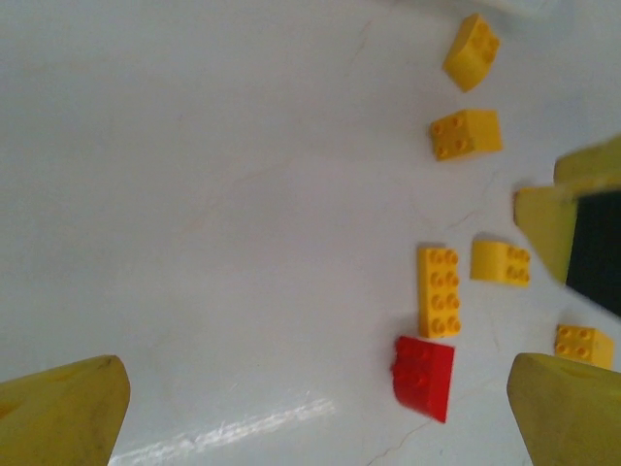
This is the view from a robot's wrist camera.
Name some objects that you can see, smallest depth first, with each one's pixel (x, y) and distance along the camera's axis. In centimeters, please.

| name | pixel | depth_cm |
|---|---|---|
| red toy brick | [421, 370] | 23.7 |
| yellow toy brick | [437, 268] | 27.3 |
| yellow toy brick | [462, 133] | 27.4 |
| yellow toy brick | [499, 262] | 29.8 |
| yellow toy brick | [474, 49] | 30.4 |
| yellow toy brick | [585, 345] | 34.4 |

